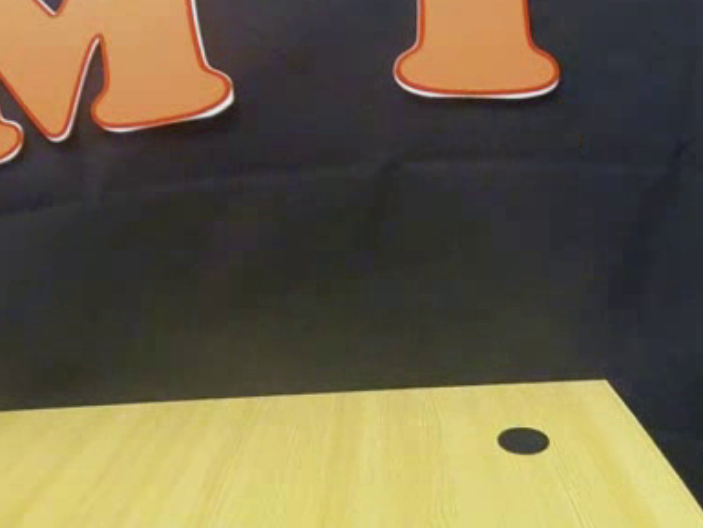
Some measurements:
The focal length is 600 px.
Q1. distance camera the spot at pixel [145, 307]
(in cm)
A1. Roughly 70 cm.

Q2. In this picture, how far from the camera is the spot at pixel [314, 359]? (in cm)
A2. Roughly 72 cm.

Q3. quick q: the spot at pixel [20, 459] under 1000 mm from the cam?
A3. Yep.

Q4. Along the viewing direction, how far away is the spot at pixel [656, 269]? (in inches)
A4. Roughly 26 in.

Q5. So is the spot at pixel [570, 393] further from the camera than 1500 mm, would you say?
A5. Nope.

